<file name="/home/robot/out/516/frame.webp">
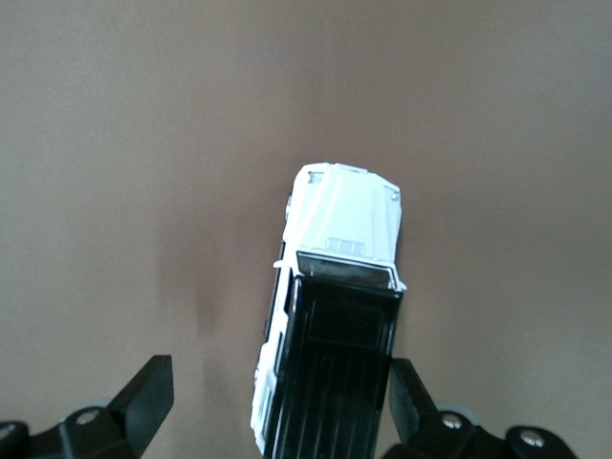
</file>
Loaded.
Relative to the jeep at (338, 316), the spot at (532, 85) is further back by 70 millimetres.
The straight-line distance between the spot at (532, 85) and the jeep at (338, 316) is 177 millimetres.
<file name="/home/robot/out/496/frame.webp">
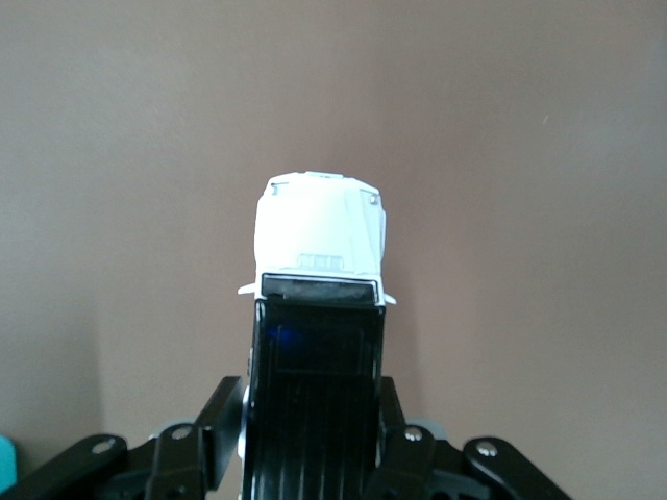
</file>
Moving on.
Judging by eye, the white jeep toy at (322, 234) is 144 millimetres from the camera.
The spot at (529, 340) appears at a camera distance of 279 millimetres.
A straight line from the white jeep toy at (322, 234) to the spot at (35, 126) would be 227 millimetres long.
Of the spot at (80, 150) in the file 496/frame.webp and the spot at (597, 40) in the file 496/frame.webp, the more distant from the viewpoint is the spot at (597, 40) in the file 496/frame.webp.
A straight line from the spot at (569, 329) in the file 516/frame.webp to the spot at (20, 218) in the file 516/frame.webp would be 292 millimetres long.
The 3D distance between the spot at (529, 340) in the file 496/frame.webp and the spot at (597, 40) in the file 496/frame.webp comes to 234 millimetres.
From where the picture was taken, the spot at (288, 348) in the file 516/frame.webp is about 135 millimetres away.
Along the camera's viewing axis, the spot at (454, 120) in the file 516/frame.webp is 200 millimetres out.
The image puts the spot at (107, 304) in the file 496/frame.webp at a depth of 249 millimetres.
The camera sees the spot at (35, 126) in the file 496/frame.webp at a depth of 252 millimetres.
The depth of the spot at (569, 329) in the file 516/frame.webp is 210 millimetres.
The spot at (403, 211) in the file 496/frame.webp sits 275 millimetres from the camera.
